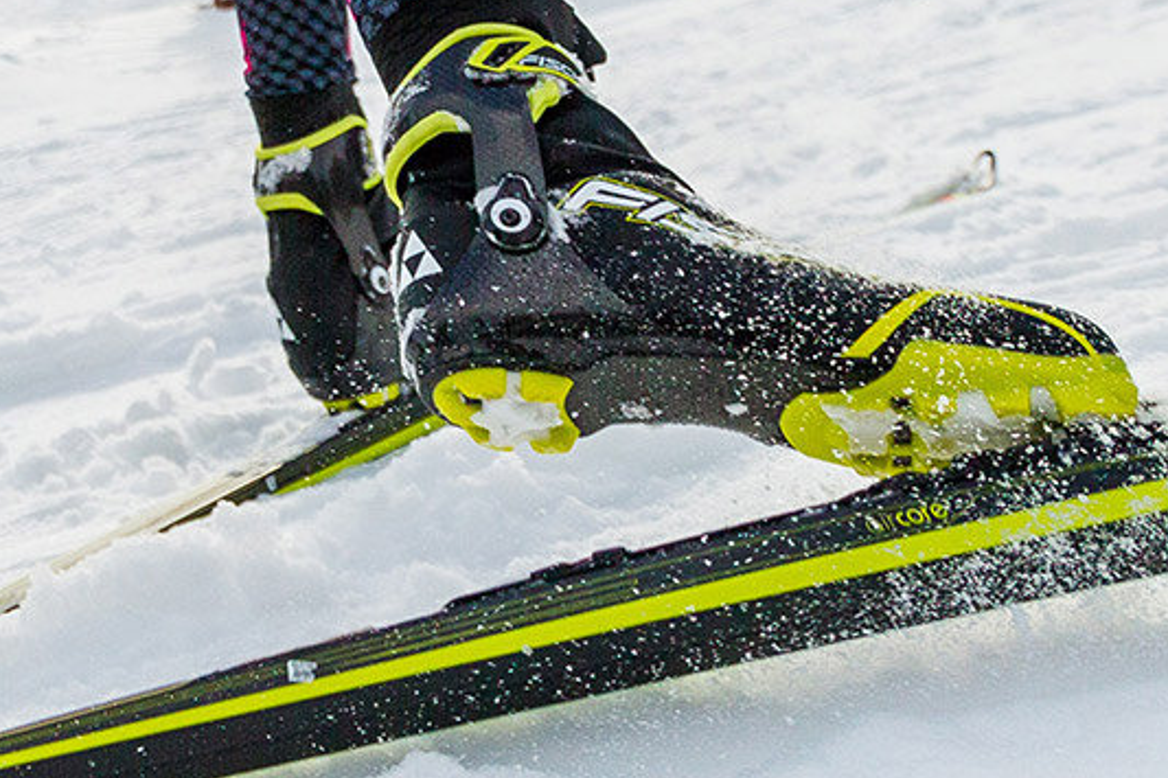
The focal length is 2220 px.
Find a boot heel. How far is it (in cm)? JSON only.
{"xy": [509, 408], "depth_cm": 84.6}
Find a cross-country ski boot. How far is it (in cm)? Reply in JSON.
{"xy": [676, 292], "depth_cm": 84.4}
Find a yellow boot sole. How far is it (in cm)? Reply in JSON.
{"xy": [952, 406], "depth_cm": 84.0}
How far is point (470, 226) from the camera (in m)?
0.841
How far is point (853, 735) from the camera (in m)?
0.782
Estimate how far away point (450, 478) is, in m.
1.089
